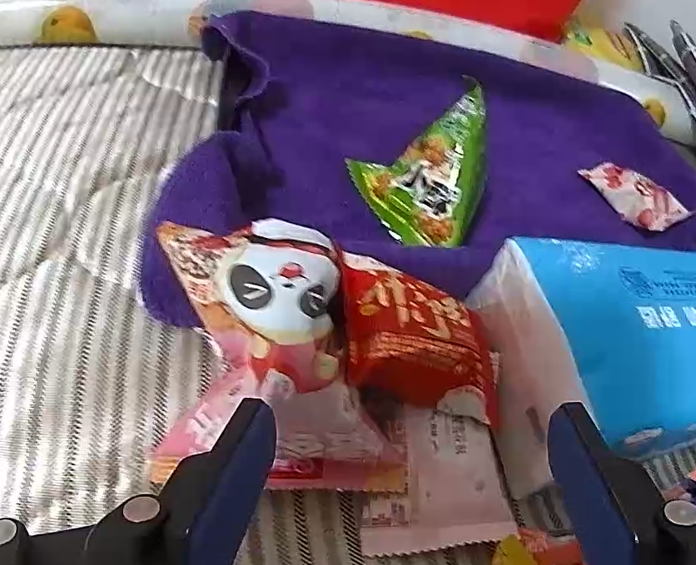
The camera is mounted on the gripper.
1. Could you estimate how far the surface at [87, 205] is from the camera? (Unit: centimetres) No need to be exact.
The camera is 22 cm from the surface at [87, 205].
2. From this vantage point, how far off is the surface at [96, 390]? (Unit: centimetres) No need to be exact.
About 17 cm from the camera.
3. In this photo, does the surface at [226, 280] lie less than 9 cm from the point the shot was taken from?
No.
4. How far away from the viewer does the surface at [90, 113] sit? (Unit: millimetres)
Close to 260 mm.
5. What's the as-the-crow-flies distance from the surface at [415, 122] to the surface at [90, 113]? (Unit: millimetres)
Looks like 200 mm.
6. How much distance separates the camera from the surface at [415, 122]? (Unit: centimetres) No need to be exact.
The surface at [415, 122] sits about 31 cm away.
